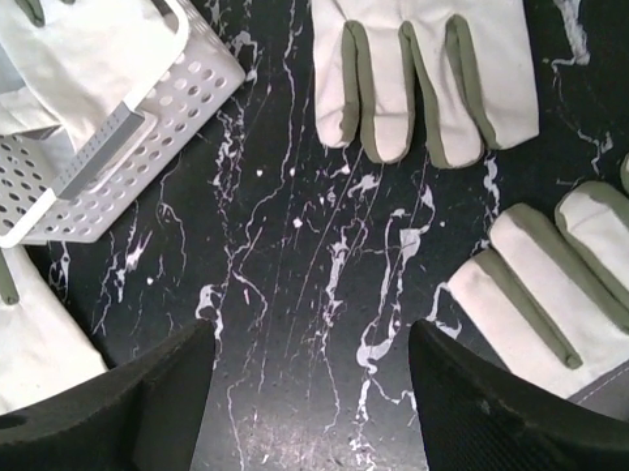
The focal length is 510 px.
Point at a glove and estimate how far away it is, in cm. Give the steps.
Position in the image: (428, 11)
Endpoints: (315, 56), (530, 56)
Span in the image = 530 − 315 = 215 px
True span ≈ 13.7 cm
Distance from the camera = focal length × true span ÷ span in the image = 510 × 13.7 ÷ 215 = 32.5 cm
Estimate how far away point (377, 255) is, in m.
0.330
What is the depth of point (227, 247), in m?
0.378
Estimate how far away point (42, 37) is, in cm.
43.2
